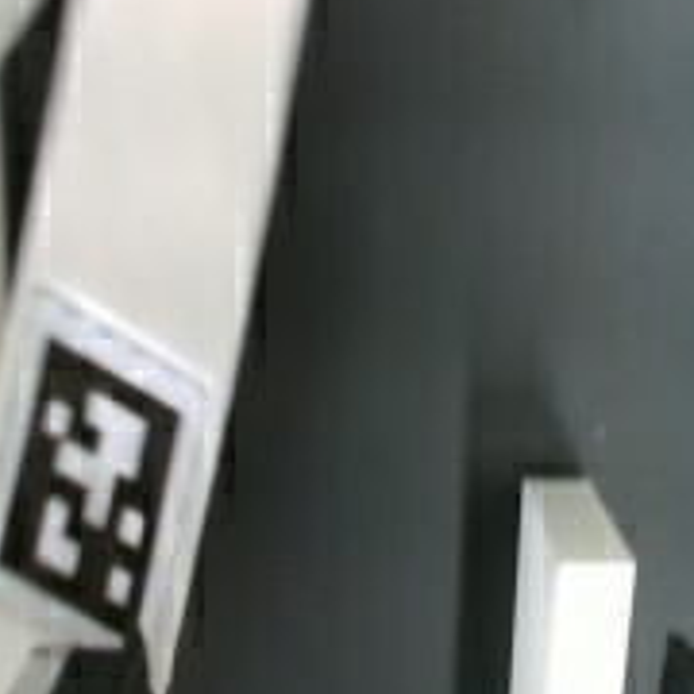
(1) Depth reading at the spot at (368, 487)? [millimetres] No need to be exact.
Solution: 184 millimeters.
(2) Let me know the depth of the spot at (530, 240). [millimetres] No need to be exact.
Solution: 173 millimeters.
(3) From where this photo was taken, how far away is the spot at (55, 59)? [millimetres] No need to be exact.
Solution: 159 millimeters.
